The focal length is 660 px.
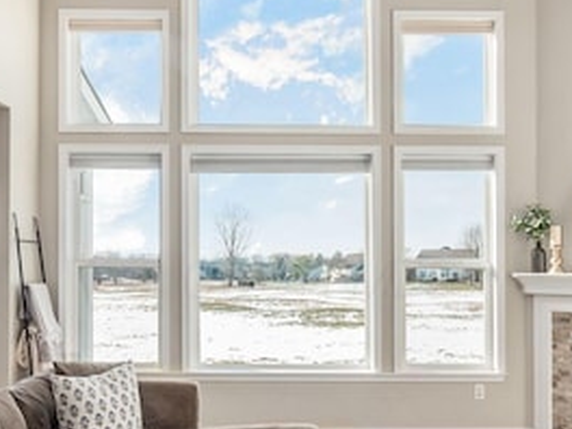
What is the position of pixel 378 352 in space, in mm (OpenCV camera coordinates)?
(709, 1063, 4905)

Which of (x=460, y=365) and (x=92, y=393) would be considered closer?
(x=92, y=393)

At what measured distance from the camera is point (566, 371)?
15.1 feet

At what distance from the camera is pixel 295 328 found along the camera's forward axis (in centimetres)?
507

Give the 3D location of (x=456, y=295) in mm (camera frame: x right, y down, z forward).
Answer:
(1317, 638, 4959)

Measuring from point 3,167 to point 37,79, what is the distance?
88 cm

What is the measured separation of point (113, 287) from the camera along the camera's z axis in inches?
203

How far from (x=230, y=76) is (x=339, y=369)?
95.1 inches

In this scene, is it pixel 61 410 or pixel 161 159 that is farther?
pixel 161 159

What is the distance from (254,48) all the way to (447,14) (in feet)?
4.89

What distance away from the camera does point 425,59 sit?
514cm

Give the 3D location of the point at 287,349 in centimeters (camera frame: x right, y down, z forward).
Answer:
(1, 107, 506)

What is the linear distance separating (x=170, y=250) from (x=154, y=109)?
3.60ft

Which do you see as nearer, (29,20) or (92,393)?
(92,393)

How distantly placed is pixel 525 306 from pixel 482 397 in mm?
765

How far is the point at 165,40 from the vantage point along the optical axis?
5.21 metres

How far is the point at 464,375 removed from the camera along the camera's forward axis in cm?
480

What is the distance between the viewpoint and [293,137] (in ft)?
16.7

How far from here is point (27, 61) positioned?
4962 millimetres

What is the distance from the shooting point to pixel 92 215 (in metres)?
5.22

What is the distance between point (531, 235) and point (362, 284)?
1307 mm
